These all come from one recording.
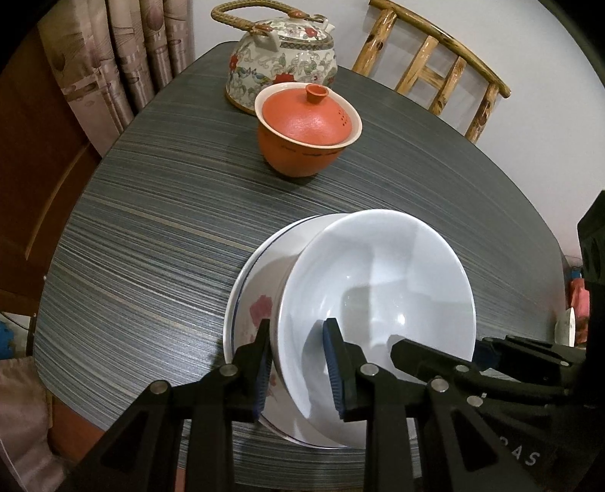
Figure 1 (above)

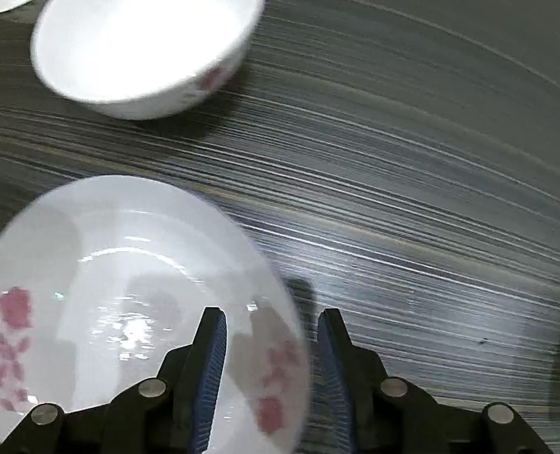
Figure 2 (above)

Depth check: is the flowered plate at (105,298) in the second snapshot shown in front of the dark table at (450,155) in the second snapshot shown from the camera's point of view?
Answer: Yep
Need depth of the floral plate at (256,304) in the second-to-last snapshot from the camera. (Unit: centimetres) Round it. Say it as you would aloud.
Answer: Fourteen centimetres
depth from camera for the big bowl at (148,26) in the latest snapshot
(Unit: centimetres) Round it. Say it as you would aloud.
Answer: Sixteen centimetres
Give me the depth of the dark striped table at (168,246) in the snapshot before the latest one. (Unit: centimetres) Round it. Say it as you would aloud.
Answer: Seventeen centimetres
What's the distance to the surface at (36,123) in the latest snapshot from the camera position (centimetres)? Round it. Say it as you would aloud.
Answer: Seventeen centimetres
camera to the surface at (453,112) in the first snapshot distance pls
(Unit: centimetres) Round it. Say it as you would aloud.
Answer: Forty-nine centimetres
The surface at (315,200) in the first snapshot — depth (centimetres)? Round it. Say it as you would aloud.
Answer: Twenty-two centimetres
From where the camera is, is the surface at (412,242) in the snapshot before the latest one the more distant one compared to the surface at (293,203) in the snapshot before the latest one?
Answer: Nope
